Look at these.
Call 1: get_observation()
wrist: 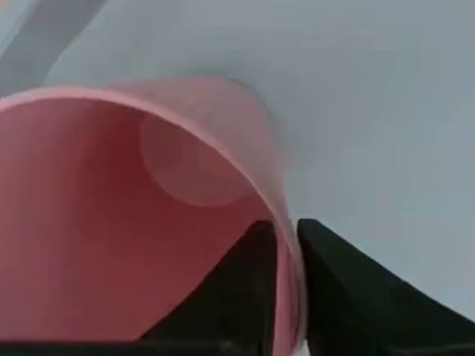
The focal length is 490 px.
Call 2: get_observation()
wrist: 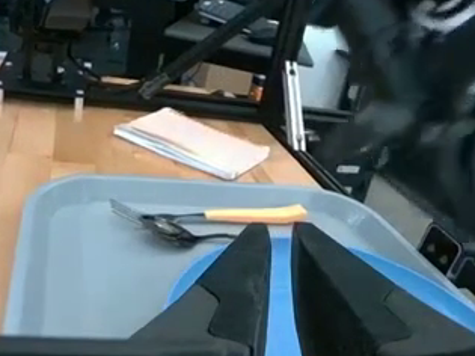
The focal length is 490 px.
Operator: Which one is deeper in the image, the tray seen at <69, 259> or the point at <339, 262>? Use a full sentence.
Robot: For the point at <339, 262> versus the tray seen at <69, 259>, the deeper object is the tray seen at <69, 259>.
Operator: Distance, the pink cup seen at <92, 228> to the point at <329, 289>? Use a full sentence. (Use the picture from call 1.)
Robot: The distance separating the pink cup seen at <92, 228> and the point at <329, 289> is roughly 90 millimeters.
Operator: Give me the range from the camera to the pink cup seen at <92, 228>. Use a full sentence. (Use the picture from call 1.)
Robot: Along the camera's viewing axis, the pink cup seen at <92, 228> is 144 millimeters out.
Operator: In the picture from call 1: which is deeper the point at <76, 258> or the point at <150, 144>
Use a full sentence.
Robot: In terms of distance to the camera, between the point at <76, 258> and the point at <150, 144> the larger belongs to the point at <150, 144>.
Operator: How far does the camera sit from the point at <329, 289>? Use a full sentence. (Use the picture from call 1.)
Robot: The distance between the lens and the point at <329, 289> is 73 millimeters.
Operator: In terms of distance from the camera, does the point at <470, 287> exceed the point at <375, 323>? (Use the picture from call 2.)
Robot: Yep
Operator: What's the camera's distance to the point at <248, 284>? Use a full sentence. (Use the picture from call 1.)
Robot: The range from the camera to the point at <248, 284> is 74 millimeters.
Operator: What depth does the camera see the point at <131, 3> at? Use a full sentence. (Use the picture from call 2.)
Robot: The distance between the camera and the point at <131, 3> comes out to 1161 millimeters.
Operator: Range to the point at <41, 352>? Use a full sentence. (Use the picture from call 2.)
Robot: The point at <41, 352> sits 35 millimeters from the camera.
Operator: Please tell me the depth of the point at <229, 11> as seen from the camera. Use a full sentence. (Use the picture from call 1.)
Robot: As far as I can tell, the point at <229, 11> is 188 millimeters from the camera.
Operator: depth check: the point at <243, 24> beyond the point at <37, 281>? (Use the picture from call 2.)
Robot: Yep
